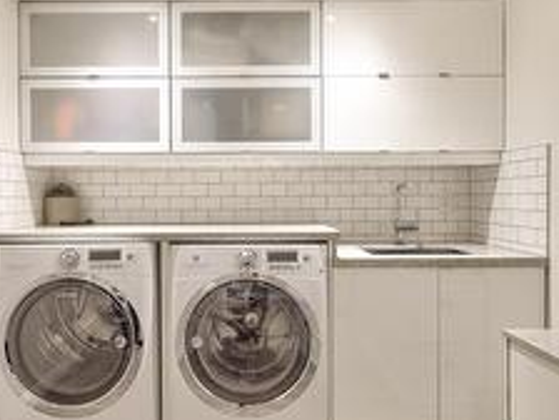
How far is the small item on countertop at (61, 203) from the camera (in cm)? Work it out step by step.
Edges: (63, 181), (63, 225)
Actual span ≈ 24.5 cm
Span in pixels = 225 - 181 = 44 px
Focal length ≈ 630 px
Depth = focal length × actual span / span in pixels = 630 × 24.5 / 44 = 350.8 cm
